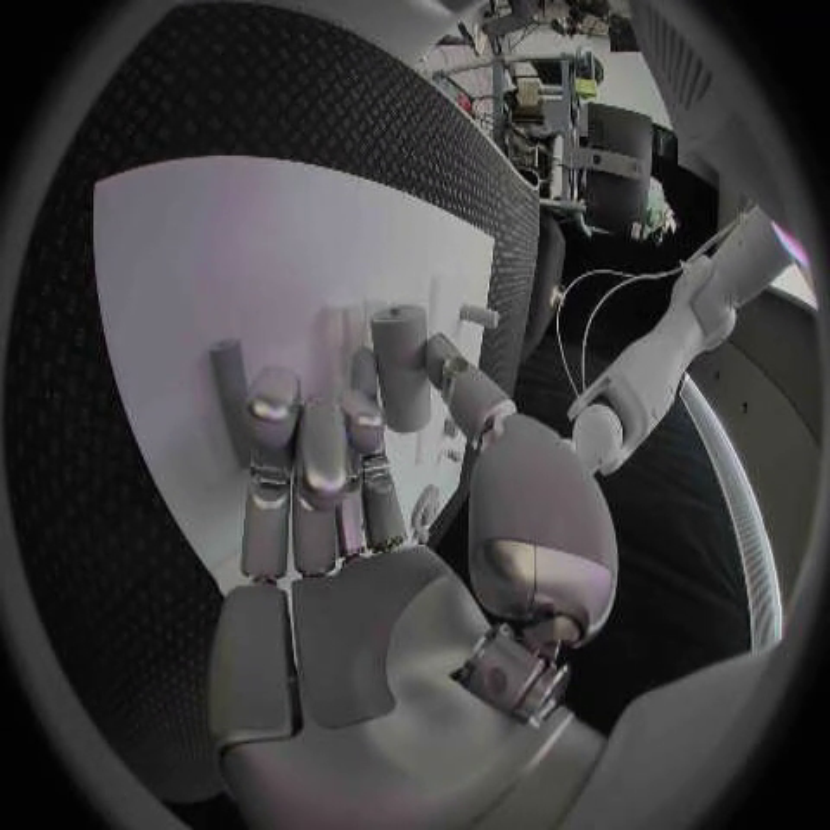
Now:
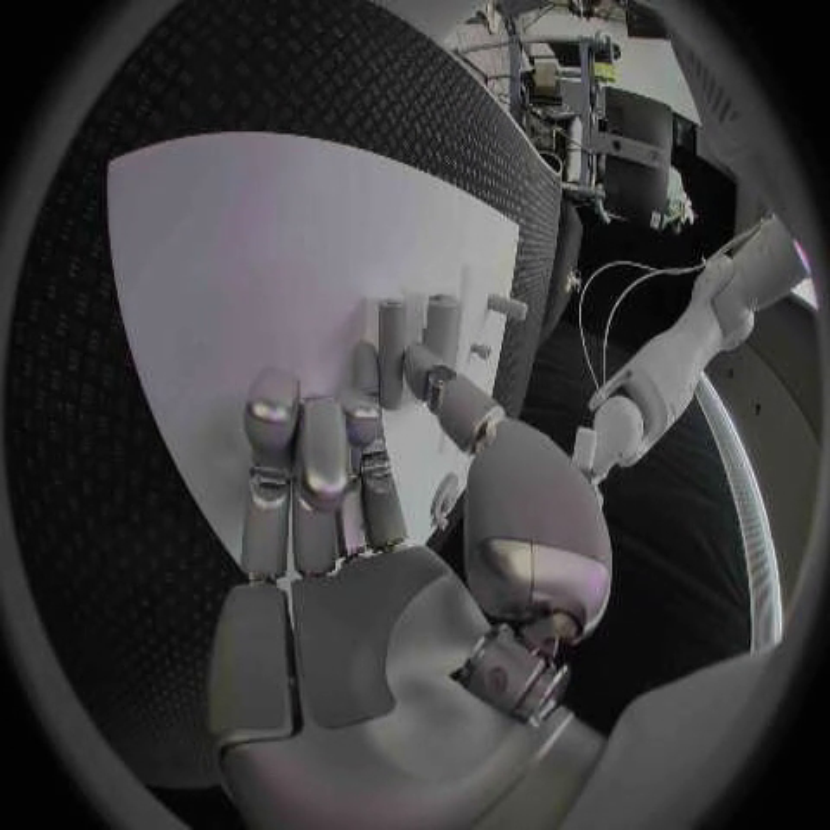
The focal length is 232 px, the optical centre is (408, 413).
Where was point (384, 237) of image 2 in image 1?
[356, 252]
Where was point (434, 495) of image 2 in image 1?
[414, 507]
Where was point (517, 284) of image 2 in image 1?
[495, 296]
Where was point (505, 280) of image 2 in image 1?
[482, 293]
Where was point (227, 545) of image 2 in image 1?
[205, 547]
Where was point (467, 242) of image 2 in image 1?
[441, 257]
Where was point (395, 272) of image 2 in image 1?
[367, 285]
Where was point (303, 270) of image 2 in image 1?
[278, 283]
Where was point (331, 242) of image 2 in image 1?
[304, 257]
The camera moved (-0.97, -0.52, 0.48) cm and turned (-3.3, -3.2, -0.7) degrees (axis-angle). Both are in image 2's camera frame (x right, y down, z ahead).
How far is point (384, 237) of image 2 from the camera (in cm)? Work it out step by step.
In image 1: (356, 252)
Lens distortion: too large to triangulate
Estimated depth ~ 11.7 cm
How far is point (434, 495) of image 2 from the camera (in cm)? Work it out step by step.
In image 1: (414, 507)
Lens distortion: too large to triangulate
Estimated depth ~ 31.1 cm
